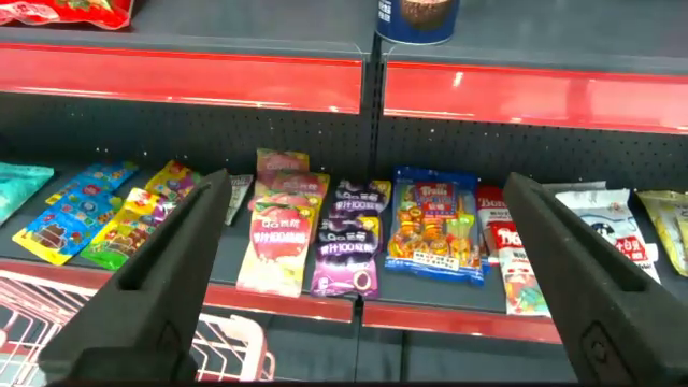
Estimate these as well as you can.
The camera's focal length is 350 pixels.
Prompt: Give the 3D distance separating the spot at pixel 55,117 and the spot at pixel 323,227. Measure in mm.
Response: Roughly 617 millimeters.

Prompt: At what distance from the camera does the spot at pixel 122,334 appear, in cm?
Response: Roughly 6.5 centimeters.

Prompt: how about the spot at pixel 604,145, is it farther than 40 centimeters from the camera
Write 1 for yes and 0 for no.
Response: 1

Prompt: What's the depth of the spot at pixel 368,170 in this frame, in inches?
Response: Roughly 28.9 inches.

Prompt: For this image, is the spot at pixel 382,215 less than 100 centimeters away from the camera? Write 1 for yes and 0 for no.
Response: 1

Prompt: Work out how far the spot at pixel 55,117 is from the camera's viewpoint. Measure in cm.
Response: Roughly 72.1 centimeters.

